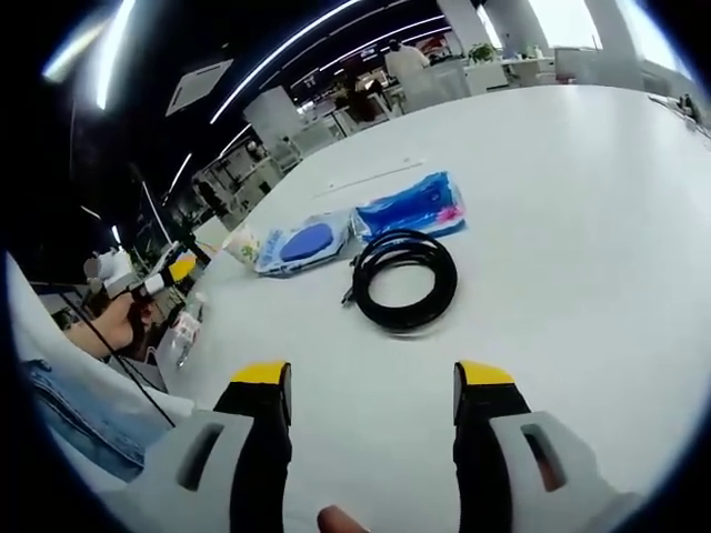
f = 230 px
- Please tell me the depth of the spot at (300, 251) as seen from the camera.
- 362 mm
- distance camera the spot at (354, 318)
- 228 mm
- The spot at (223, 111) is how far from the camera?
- 3805 mm
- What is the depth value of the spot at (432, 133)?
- 507 mm
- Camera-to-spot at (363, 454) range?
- 127 mm
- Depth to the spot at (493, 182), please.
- 269 mm
